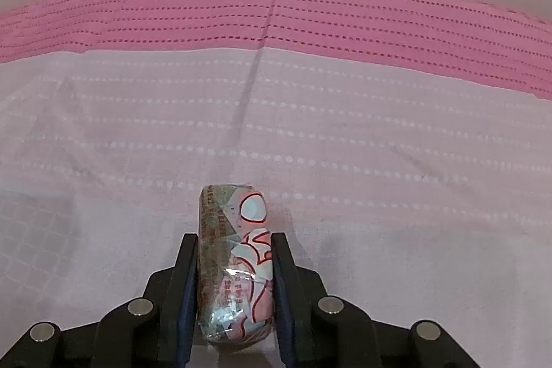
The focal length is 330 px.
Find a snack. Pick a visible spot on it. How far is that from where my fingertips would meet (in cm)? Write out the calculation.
Where the fingertips would meet: pixel (235, 253), depth ~ 12.9 cm
Snack: pixel (235, 268), depth ~ 9.4 cm
Forward = object depth - fingertip depth = 9.4 - 12.9 = -3.5 cm
Right of the fingertips ~ 0.0 cm
Down from the fingertips ~ -0.5 cm
Distance = sqrt(forward**2 + right**2 + down**2) = sqrt((-3.5)**2 + 0.0**2 + (-0.5)**2) = 3.5 cm
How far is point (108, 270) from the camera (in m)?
0.127
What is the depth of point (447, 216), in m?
0.127
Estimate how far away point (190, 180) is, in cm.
15.4
